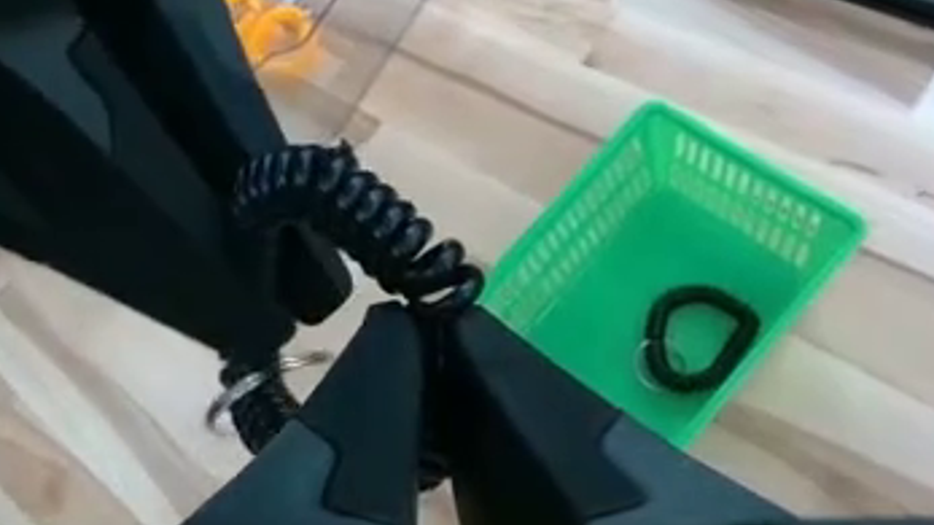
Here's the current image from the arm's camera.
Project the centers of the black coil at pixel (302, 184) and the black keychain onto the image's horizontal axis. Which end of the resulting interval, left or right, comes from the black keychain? right
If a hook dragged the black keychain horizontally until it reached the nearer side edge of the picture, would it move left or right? right
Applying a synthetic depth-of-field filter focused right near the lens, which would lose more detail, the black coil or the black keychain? the black keychain
